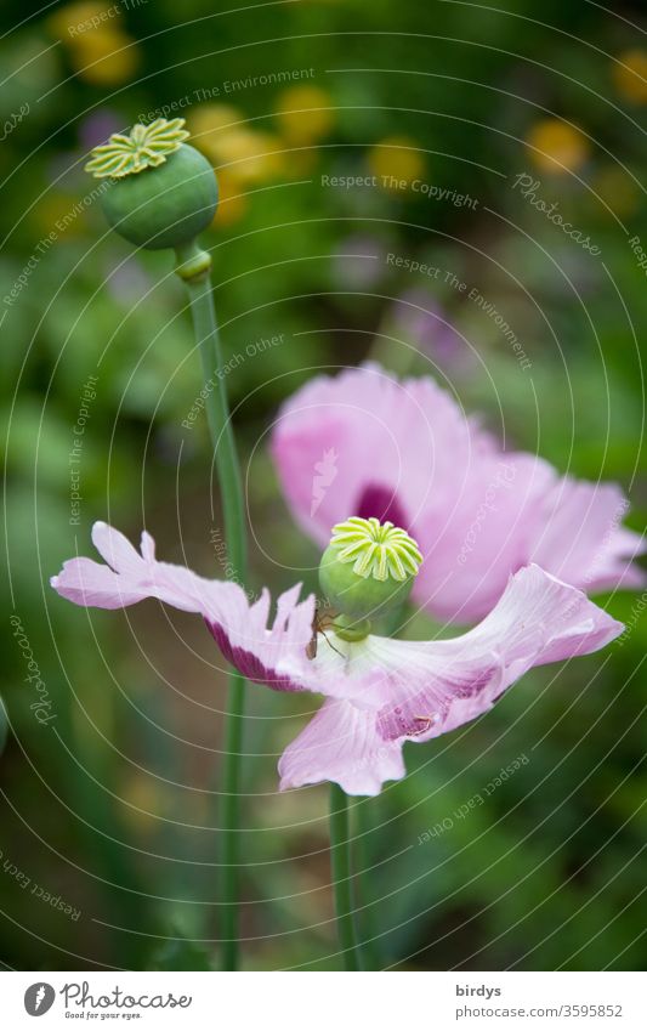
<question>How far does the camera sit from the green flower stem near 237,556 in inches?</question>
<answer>13.5 inches</answer>
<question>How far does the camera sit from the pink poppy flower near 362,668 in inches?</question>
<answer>13.8 inches</answer>
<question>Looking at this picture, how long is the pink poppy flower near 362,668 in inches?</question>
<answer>4.0 inches</answer>
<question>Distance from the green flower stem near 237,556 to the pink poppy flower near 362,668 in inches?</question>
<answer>1.3 inches</answer>
